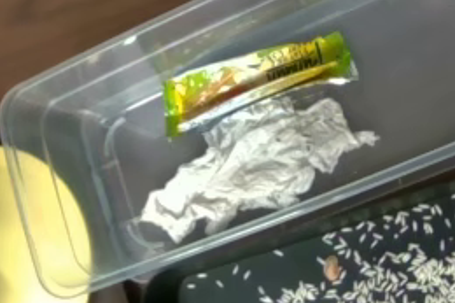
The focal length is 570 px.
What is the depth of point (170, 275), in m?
0.41
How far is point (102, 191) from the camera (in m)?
0.42
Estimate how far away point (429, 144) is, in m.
0.37
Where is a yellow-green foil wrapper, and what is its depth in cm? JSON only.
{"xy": [221, 86], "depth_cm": 39.4}
